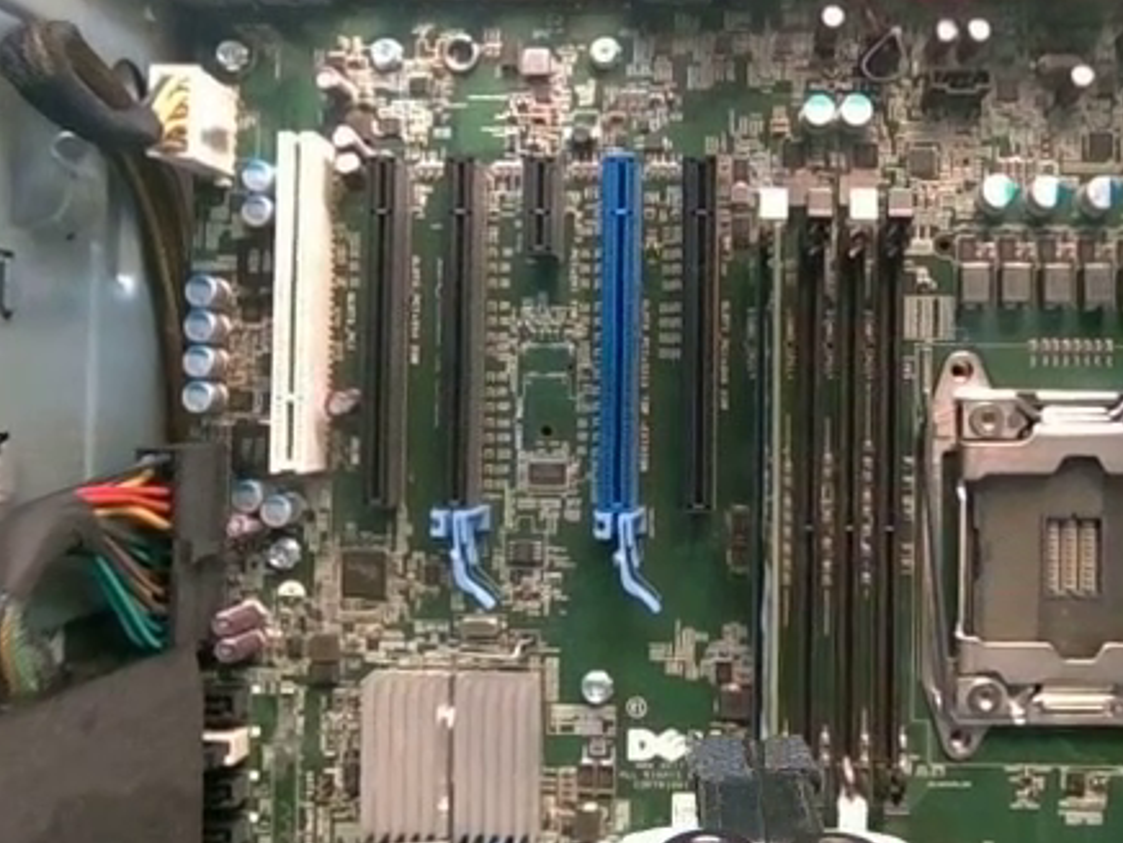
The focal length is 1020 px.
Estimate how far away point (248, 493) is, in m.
0.260
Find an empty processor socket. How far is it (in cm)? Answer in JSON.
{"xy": [1075, 545], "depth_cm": 25.9}
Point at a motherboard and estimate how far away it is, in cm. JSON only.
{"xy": [526, 390], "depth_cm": 26.7}
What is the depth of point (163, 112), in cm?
23.9
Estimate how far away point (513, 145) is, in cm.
26.9
